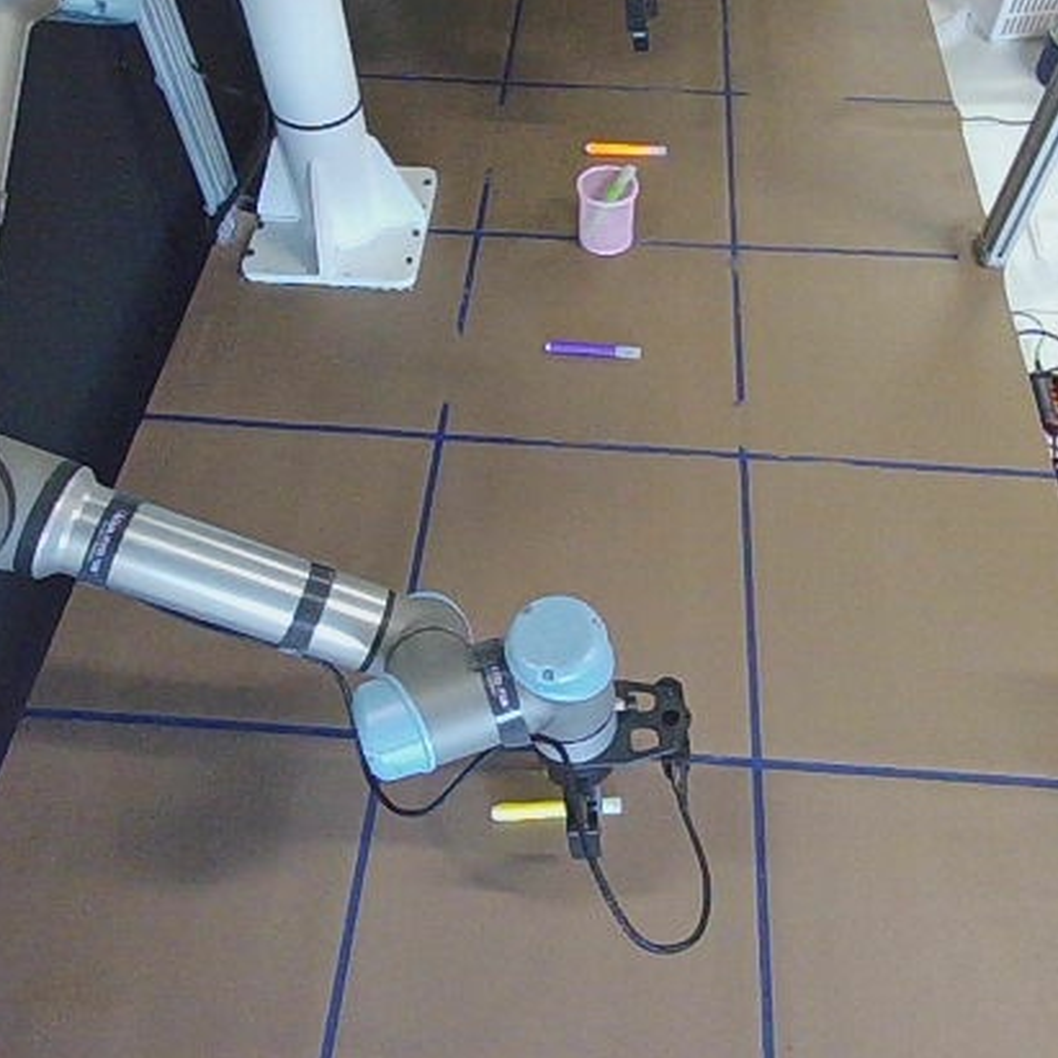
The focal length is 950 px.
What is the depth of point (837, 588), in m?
1.128
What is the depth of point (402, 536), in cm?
116.7
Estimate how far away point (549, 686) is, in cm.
67.6
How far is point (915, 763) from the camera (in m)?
1.007
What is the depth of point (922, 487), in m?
1.211
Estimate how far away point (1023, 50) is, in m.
1.966
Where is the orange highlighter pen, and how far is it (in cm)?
(595, 148), 159.9 cm
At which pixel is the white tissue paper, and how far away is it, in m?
(1051, 235), 1.625 m
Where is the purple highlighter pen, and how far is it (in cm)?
(619, 351), 133.6 cm
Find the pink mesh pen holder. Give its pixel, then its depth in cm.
(608, 230), 143.9 cm
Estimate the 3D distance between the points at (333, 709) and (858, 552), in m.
0.642
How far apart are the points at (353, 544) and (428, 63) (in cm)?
102.7
